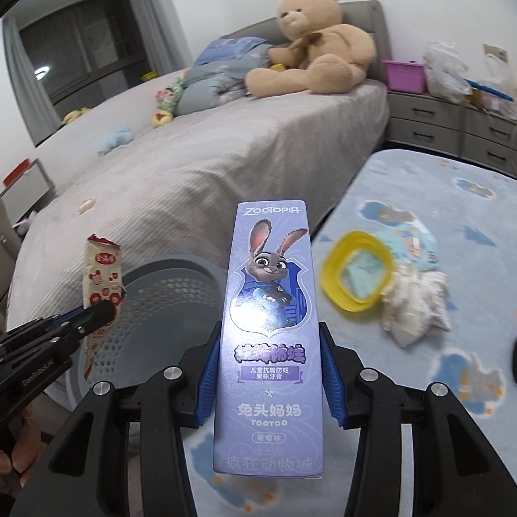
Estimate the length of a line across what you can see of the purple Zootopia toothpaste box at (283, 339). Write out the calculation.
Real size ≈ 4.2 cm
Endpoints: (221, 339), (319, 339)
Apparent size = 319 − 221 = 98 px
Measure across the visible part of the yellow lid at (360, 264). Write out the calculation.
Real size ≈ 7.5 cm
Endpoints: (338, 306), (375, 237)
Apparent size = √((375 − 338)² + (306 − 237)²) = 78 px
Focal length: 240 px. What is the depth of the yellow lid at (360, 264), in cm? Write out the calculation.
Depth = focal length × real size ÷ apparent size = 240 × 7.5 ÷ 78 = 23.1 cm
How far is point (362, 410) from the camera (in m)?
0.06
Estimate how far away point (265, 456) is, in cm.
7.4
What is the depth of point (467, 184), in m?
0.32
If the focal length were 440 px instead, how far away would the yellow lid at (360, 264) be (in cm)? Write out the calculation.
Depth = focal length × real size ÷ apparent size = 440 × 7.5 ÷ 78 = 42.3 cm
